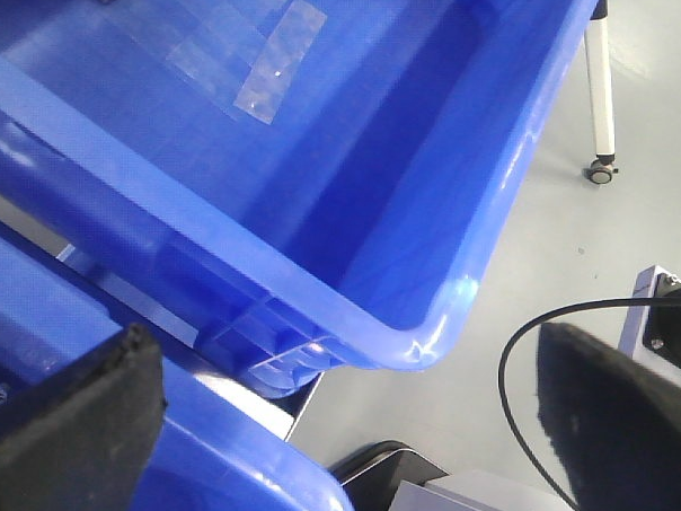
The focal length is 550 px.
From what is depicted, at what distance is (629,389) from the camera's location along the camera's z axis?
3.20 inches

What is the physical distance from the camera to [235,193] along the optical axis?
38.4cm

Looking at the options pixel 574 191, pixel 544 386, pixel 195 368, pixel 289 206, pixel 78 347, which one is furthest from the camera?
pixel 574 191

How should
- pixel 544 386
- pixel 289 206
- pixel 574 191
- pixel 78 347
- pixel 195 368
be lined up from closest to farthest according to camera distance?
pixel 544 386 < pixel 78 347 < pixel 195 368 < pixel 289 206 < pixel 574 191

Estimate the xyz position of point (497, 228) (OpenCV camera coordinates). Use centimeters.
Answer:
(7.2, -1.2, 25.5)

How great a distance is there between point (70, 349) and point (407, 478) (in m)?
0.97

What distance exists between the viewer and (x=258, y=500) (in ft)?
0.63

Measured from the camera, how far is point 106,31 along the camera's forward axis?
0.38 m

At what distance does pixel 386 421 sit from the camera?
1.14 m

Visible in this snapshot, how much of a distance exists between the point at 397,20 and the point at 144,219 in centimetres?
38.8

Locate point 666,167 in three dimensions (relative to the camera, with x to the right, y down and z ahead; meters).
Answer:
(0.991, -0.268, 1.686)

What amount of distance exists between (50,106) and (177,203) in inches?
2.01

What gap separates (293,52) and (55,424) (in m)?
0.42

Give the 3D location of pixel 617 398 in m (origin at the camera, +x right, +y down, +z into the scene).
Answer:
(0.041, 0.021, 0.084)

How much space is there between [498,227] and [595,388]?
173mm

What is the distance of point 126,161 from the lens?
0.19 m

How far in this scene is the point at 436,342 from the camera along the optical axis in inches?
8.66

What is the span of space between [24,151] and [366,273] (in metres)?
0.21

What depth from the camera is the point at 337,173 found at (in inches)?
16.57

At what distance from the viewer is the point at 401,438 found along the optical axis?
44.95 inches

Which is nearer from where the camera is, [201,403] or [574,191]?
[201,403]

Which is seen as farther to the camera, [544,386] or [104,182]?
[104,182]

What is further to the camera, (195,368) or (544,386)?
(195,368)
